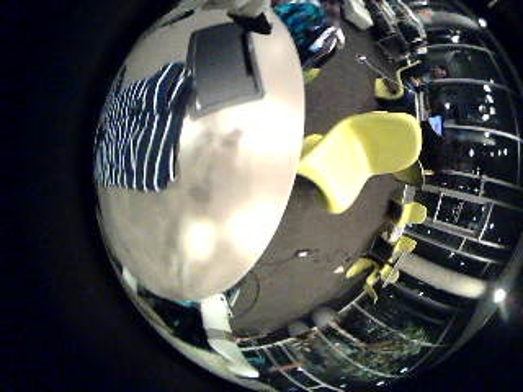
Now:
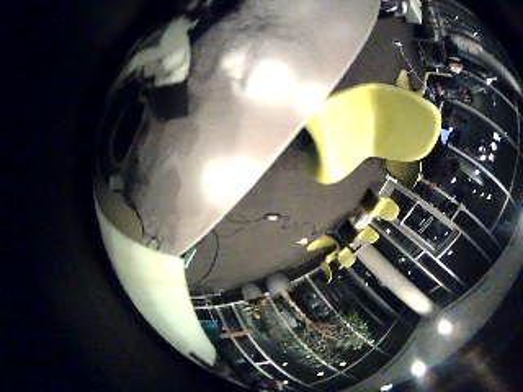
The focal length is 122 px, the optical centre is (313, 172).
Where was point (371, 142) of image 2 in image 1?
[367, 164]
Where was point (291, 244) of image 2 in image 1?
[328, 275]
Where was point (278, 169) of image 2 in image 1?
[294, 210]
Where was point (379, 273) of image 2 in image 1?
[429, 277]
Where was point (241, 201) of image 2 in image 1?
[271, 245]
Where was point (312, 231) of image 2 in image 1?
[346, 257]
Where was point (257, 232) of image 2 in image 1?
[292, 270]
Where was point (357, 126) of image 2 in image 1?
[347, 158]
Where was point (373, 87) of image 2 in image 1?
[349, 121]
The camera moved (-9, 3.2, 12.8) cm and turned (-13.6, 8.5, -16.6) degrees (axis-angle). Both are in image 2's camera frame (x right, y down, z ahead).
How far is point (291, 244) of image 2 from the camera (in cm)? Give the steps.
Match in image 1: (328, 275)
Lens distortion: too large to triangulate
Depth by eye ≈ 182.7 cm
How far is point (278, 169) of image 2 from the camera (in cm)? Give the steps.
Match in image 1: (294, 210)
Lens distortion: small
Without the rotation = (294, 210) rotated by (13.6, -8.5, 16.6) degrees = (270, 172)
Shift in x = 270 − 278 = -8 px, too small to triangulate
Depth by eye ≈ 101.4 cm
